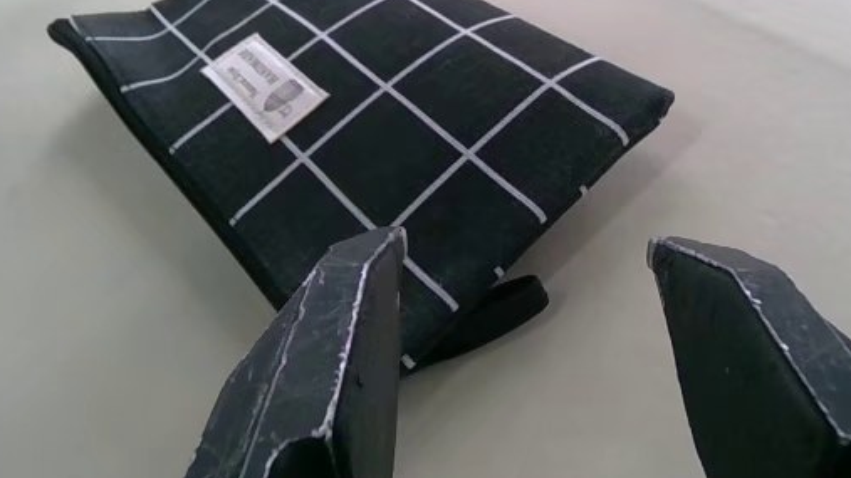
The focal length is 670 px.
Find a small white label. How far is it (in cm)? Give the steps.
Pixel: (276, 96)
Opposite edges: (239, 108), (287, 62)
Apparent span = √((287 − 239)² + (108 − 62)²) = 66 px
True span ≈ 2.4 cm
Depth = focal length × true span / apparent span = 670 × 2.4 / 66 = 24.4 cm
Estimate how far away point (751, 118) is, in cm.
19.9
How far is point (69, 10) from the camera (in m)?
0.320
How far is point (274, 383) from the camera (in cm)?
6.2
